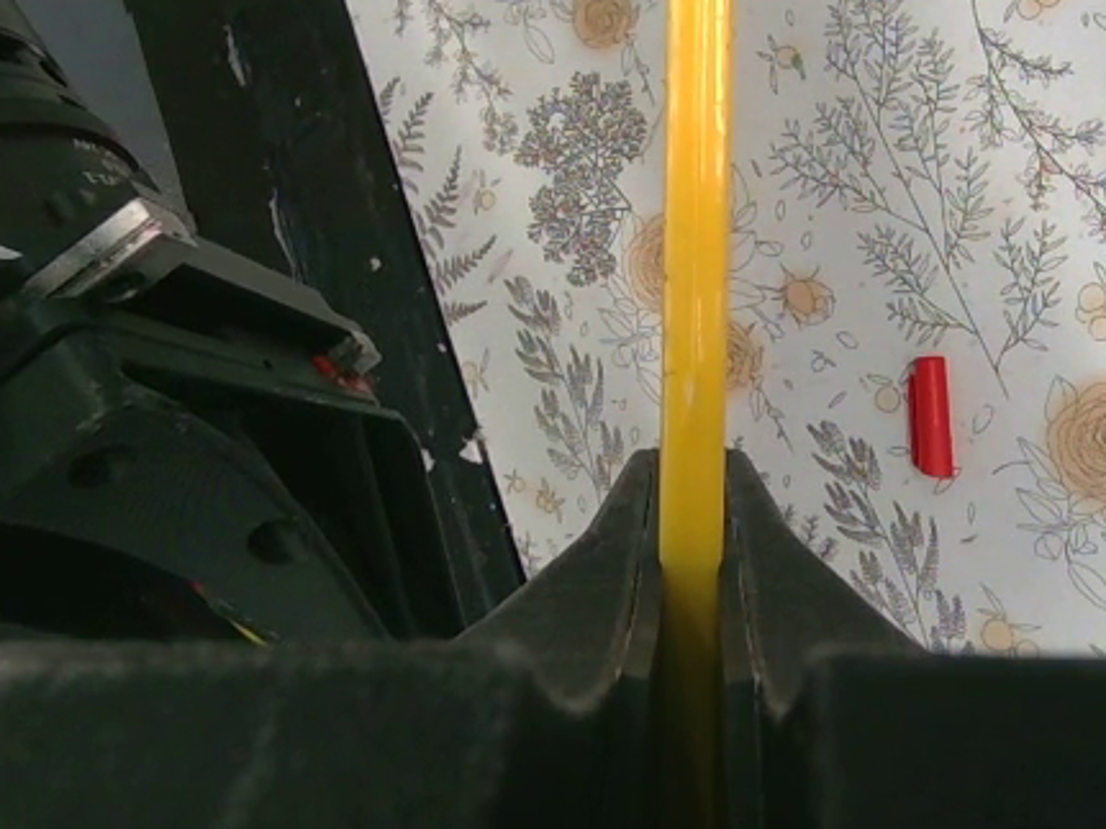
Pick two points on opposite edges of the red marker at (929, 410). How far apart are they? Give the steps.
Real size ≈ 4.1 cm
Edge pixels: (927, 357), (933, 475)
Size in the image = √((933 − 927)² + (475 − 357)²) = 118 px
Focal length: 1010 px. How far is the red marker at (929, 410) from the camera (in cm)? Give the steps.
Depth = focal length × real size / size in the image = 1010 × 4.1 / 118 = 35.1 cm
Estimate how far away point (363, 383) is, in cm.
21.1
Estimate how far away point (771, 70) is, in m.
0.377
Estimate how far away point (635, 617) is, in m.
0.086
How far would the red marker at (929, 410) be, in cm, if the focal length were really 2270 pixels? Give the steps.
Depth = focal length × real size / size in the image = 2270 × 4.1 / 118 = 78.9 cm
